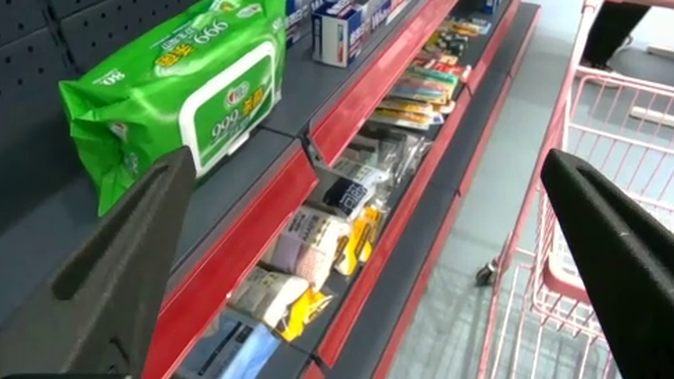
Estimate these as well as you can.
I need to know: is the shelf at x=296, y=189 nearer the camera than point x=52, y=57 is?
yes
